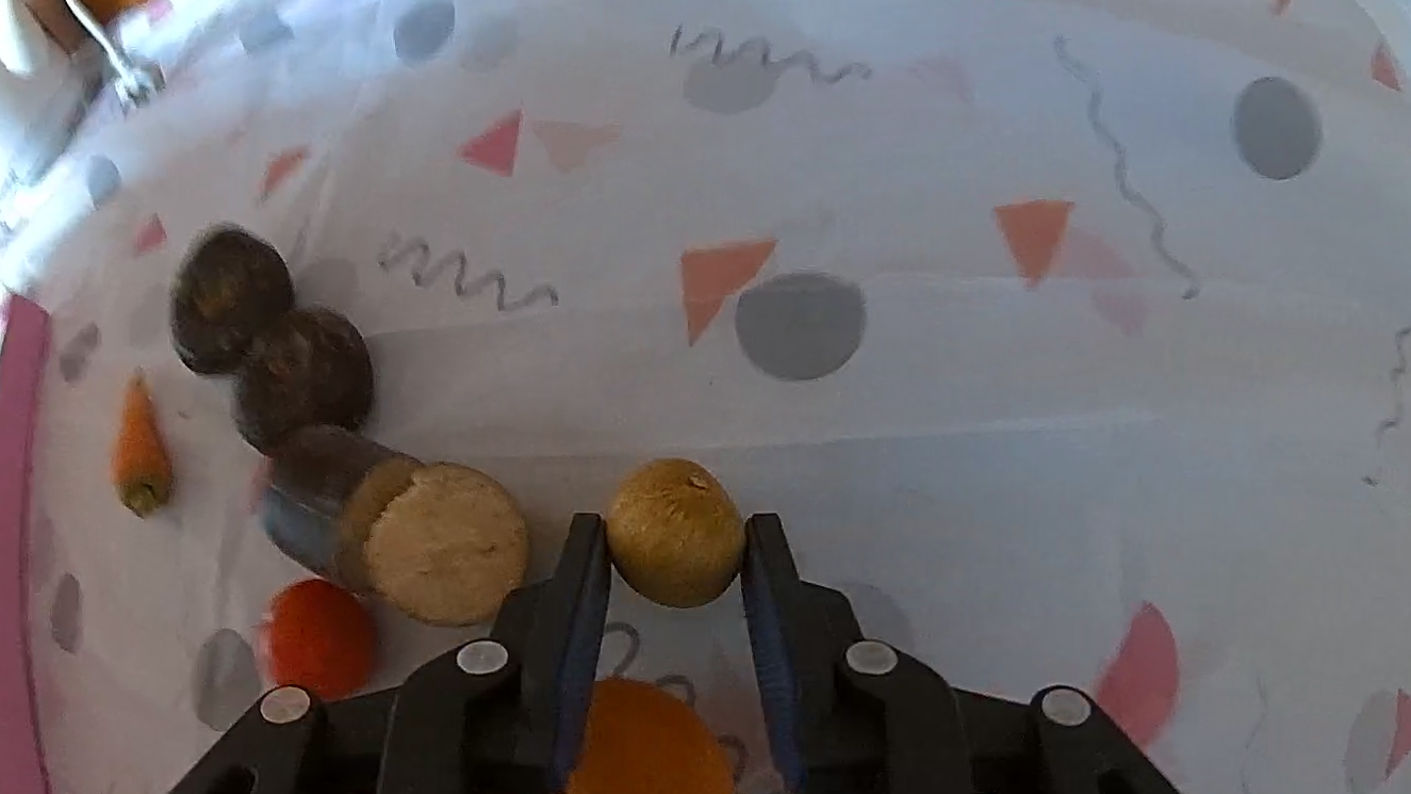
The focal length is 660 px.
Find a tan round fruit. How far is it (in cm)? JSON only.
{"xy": [676, 545], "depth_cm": 10.6}
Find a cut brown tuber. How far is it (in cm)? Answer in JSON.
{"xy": [416, 530], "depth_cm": 12.0}
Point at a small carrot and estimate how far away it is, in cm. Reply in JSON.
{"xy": [140, 447], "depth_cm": 16.3}
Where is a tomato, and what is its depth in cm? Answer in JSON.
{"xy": [318, 634], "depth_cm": 12.3}
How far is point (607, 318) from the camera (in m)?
0.17
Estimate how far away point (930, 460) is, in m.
0.14
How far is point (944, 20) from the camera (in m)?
0.17
